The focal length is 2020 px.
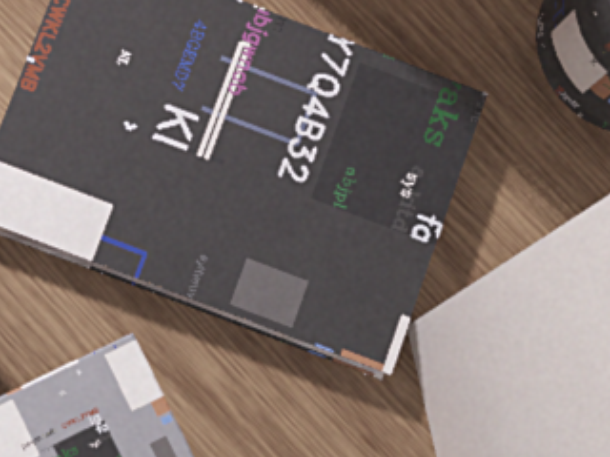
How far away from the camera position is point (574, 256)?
61.4 cm

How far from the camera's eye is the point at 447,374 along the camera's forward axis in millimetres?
791

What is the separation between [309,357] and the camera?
0.83m

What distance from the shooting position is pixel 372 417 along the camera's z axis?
2.731ft

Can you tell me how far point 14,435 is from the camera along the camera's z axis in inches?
25.39

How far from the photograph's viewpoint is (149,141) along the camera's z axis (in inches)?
32.21

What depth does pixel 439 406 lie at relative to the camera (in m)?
0.81

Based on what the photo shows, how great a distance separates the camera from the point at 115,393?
2.140 ft
